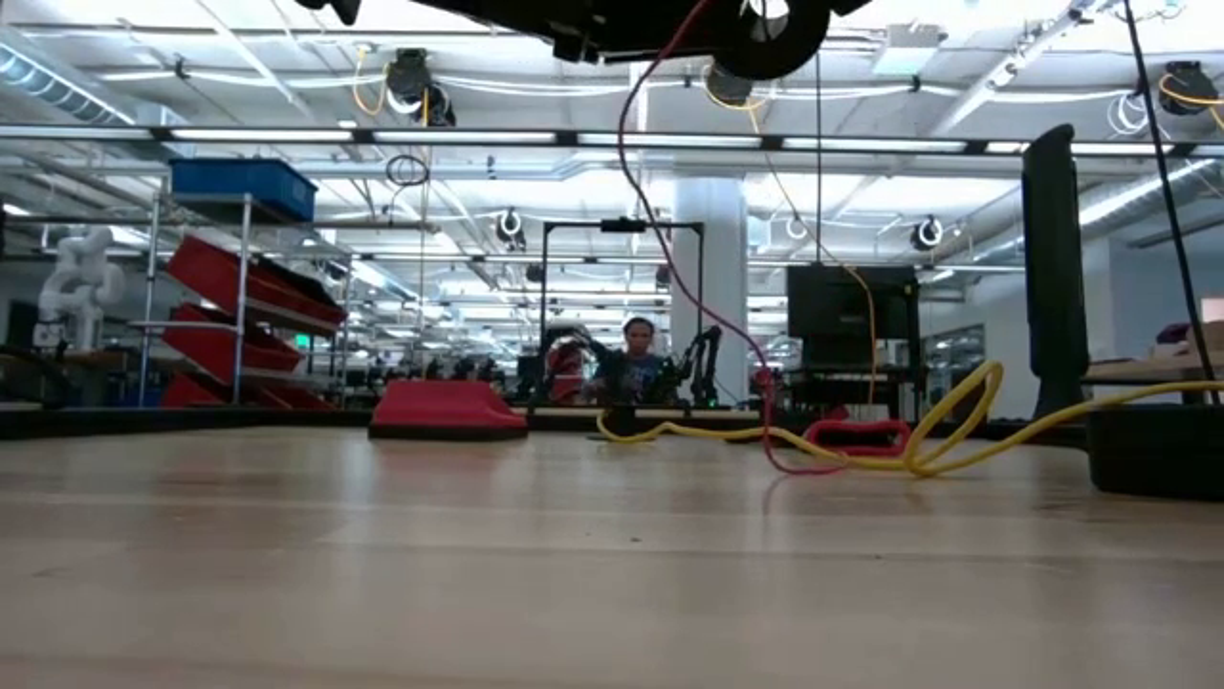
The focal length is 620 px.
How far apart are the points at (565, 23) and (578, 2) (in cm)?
0.9
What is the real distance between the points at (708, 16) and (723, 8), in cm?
0.9
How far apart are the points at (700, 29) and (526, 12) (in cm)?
8.9
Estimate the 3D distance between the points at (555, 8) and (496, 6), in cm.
8.5
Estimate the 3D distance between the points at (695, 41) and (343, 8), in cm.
18.1
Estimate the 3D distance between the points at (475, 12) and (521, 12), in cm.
2.3
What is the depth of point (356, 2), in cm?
33.0
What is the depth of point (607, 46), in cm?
29.7
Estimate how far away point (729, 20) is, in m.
0.316
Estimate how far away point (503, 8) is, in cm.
31.8
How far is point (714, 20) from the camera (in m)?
0.315
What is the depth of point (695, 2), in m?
0.309
